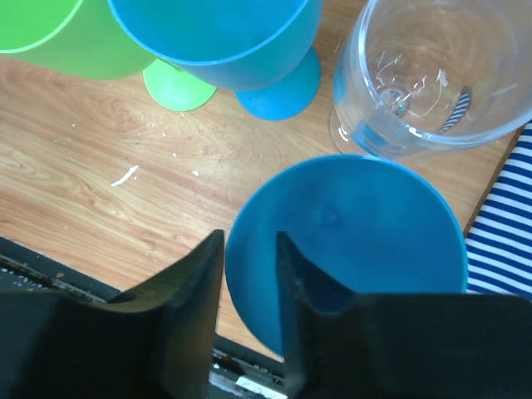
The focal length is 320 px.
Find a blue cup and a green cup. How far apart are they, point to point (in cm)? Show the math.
Blue cup: pixel (366, 219), depth: about 14.7 cm
Green cup: pixel (75, 37), depth: about 13.4 cm
Gap across the image: about 14.8 cm
Depth gap = 14.7 - 13.4 = 1.3 cm
Straight-line distance = sqrt(gap across the image^2 + depth gap^2) = sqrt(14.8^2 + 1.3^2) = 14.9 cm
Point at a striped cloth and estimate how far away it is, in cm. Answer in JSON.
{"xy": [499, 237], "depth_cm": 24.7}
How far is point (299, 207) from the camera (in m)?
0.148
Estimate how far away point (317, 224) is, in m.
0.158
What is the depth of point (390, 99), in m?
0.261
